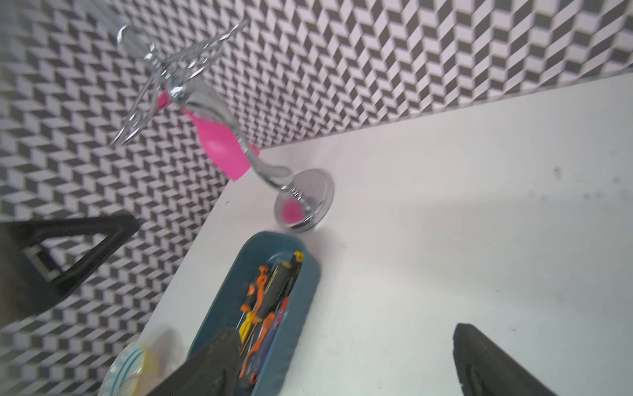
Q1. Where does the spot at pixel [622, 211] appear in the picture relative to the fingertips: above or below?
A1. above

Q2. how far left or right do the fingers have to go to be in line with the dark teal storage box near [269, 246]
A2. 129 mm to the left

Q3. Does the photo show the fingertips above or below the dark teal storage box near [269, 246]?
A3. below

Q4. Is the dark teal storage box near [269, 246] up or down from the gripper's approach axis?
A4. down

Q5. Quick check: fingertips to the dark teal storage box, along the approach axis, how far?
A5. 290 mm

